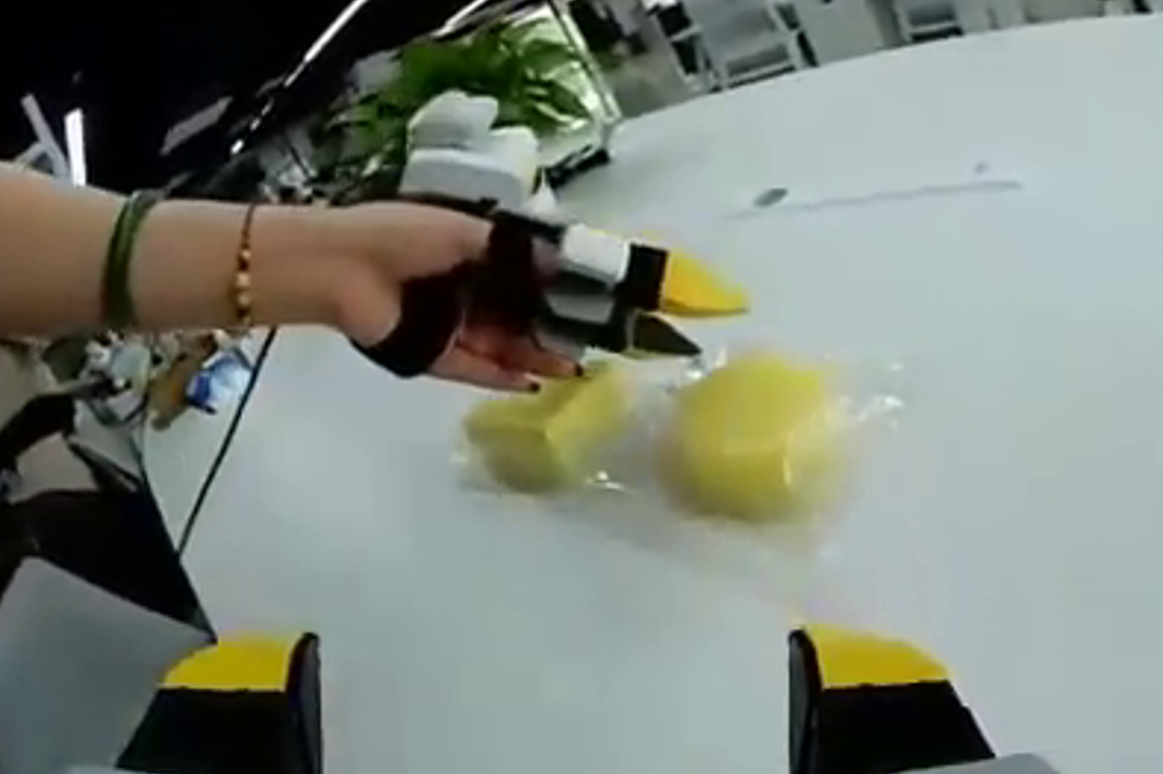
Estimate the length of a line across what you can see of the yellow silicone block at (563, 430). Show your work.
Actual size ≈ 10.1 cm
Opposite edges: (481, 458), (629, 408)
Apparent size = √((629 - 481)² + (458 - 408)²) = 156 px
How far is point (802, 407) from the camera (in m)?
0.260
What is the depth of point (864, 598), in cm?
20.7
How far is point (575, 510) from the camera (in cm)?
34.3
